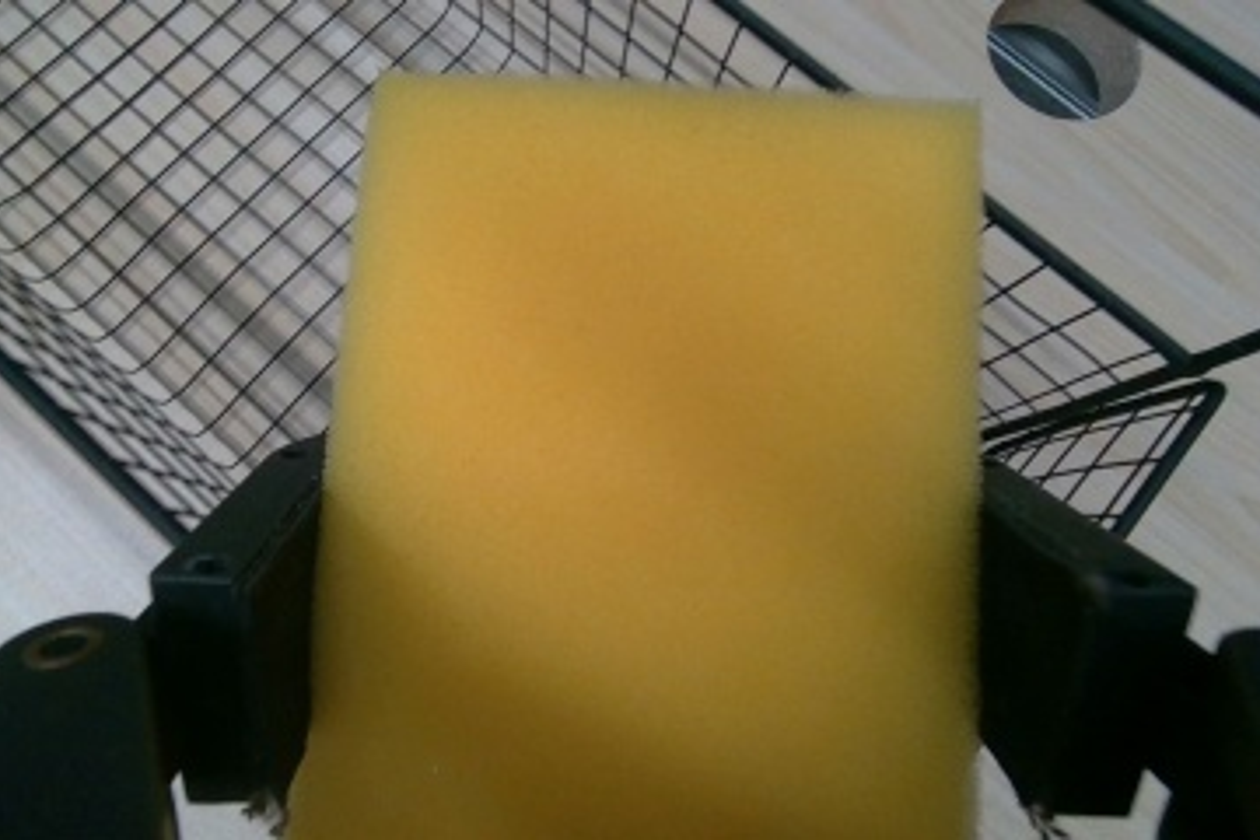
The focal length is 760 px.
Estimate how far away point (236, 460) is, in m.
0.21
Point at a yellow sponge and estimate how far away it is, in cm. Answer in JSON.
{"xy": [645, 652], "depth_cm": 7.4}
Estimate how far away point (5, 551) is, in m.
0.20
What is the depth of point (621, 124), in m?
0.08
